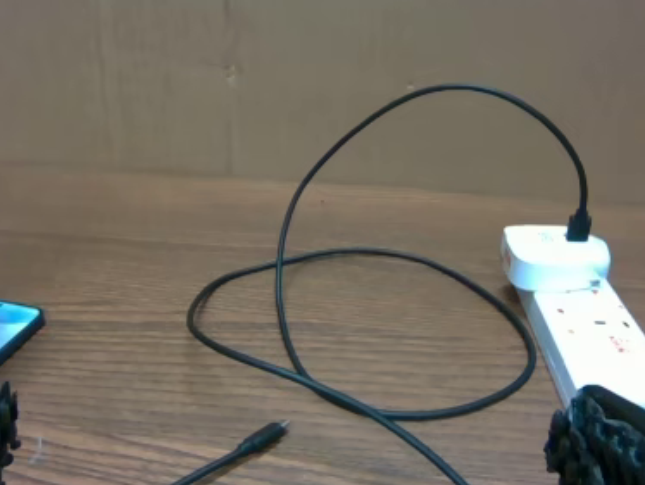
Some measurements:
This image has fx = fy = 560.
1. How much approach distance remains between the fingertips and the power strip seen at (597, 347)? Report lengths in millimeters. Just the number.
206
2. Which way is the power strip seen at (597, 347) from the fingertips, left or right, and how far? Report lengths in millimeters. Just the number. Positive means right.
+183
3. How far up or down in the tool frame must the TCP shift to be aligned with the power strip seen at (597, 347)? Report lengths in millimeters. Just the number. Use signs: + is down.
+151
